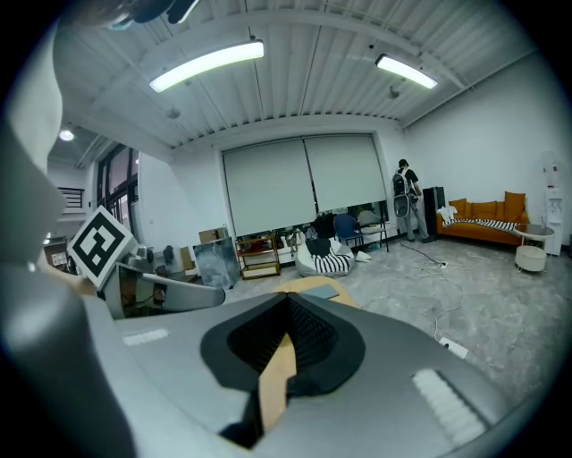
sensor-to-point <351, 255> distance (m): 1.96
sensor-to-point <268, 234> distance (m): 2.67
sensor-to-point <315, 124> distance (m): 2.26
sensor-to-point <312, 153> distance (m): 2.58
